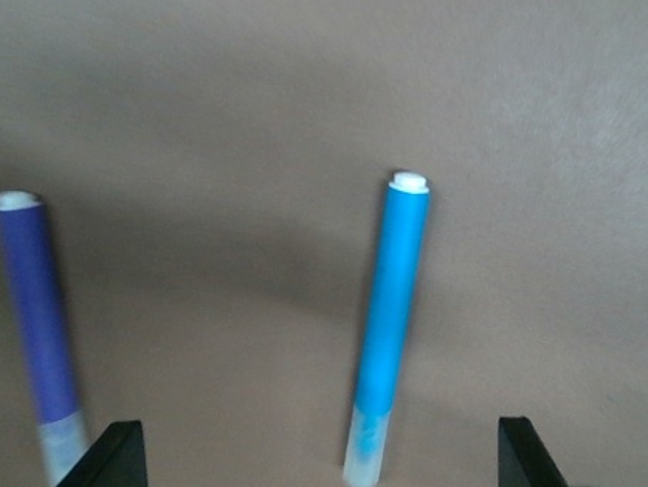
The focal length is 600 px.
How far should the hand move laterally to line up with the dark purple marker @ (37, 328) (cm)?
11.9 centimeters to the left
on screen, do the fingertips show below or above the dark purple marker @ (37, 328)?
below
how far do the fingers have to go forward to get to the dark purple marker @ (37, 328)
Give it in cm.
7.9 centimeters
